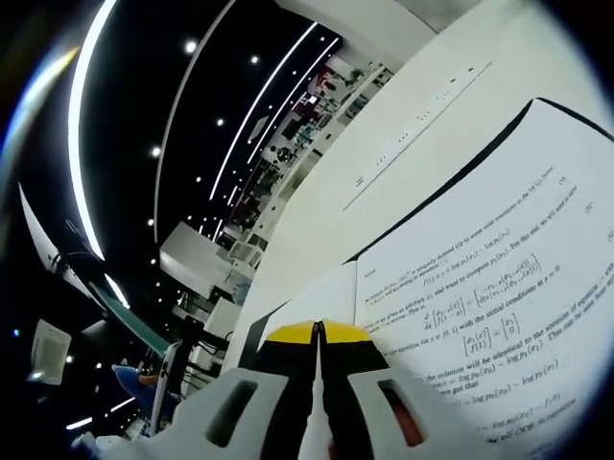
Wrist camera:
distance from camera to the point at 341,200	28.1 cm
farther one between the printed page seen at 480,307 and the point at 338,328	the point at 338,328
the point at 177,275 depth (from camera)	385.7 cm
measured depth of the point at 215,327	165.8 cm
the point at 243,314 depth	45.2 cm
